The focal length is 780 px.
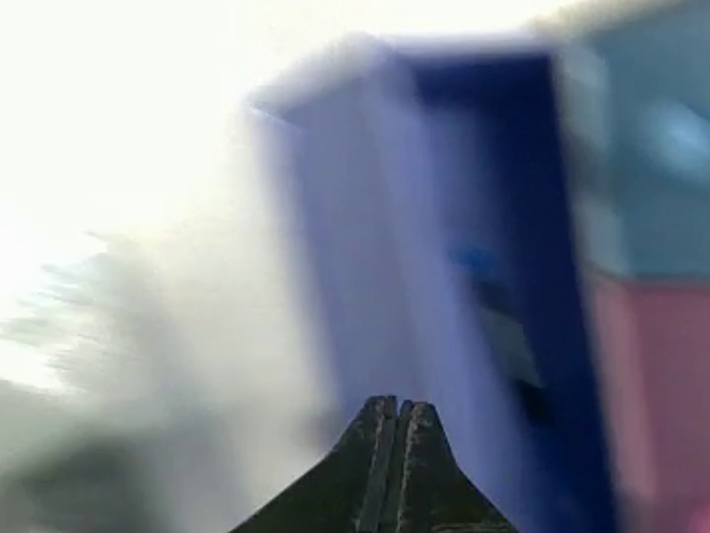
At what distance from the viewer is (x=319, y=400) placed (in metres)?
0.28

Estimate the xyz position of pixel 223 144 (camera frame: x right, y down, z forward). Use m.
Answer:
(-0.042, -0.039, 0.263)

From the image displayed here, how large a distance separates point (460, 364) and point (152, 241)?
0.12m

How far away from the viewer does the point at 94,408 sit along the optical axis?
0.24m

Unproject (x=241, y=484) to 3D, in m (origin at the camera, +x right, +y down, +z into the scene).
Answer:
(-0.038, 0.074, 0.263)

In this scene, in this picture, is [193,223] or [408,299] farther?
[193,223]

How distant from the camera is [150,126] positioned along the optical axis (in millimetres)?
252

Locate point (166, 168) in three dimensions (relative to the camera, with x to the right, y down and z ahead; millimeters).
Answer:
(-58, -30, 254)

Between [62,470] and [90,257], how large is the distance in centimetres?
6.4

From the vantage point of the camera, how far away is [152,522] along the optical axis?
0.25m

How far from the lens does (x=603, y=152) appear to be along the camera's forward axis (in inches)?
8.47

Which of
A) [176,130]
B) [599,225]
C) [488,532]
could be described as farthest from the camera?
[176,130]

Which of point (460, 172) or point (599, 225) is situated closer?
point (599, 225)

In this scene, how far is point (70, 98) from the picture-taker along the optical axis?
0.24m

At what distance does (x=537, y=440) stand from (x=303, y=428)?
0.10 meters

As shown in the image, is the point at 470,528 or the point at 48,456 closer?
the point at 470,528

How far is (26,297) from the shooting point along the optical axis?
233mm

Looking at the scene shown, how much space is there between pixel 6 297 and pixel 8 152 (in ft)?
0.14

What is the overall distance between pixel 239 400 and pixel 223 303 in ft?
0.11

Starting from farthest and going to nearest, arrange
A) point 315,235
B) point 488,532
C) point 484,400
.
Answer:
1. point 484,400
2. point 315,235
3. point 488,532

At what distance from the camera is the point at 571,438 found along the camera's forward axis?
1.034 feet

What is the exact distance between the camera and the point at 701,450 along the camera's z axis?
21.8 centimetres

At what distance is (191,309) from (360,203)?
0.07m
